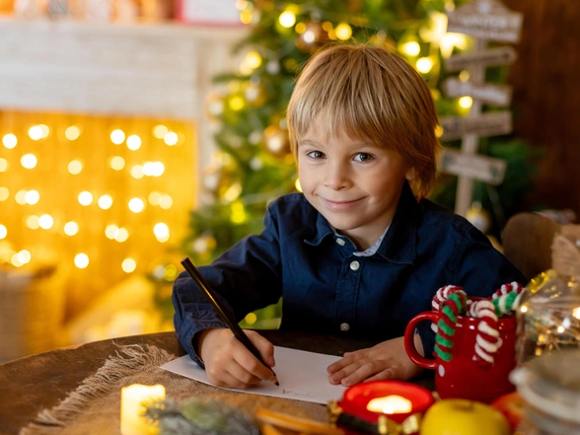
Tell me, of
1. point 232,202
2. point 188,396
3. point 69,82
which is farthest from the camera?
point 69,82

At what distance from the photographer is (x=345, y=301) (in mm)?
1226

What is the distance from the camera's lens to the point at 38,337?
2976mm

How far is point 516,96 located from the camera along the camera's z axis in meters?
2.85

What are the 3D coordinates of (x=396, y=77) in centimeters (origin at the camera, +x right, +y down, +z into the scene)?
(15, -20, 113)

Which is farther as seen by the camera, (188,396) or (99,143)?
(99,143)

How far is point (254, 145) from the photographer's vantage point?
247 centimetres

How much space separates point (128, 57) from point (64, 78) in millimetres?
274

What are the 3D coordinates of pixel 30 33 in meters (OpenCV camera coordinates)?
(-0.96, -0.68, 2.89)

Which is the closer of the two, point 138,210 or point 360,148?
point 360,148

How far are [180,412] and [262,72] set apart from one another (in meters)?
1.76

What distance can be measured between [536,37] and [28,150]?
6.92 feet

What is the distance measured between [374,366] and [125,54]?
2.14 meters

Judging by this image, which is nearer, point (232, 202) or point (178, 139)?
point (232, 202)

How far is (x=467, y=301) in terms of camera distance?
89 centimetres

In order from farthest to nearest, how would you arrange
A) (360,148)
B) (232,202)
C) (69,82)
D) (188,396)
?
(69,82) → (232,202) → (360,148) → (188,396)

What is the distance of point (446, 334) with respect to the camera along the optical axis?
0.87 metres

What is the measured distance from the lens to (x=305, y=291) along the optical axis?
1246mm

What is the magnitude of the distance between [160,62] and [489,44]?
1.14m

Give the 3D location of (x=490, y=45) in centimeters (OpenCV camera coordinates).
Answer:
(66, -56, 256)

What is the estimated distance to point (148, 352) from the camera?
1.02 m

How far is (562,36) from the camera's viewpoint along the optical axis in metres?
2.77

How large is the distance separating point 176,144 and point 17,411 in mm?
2473
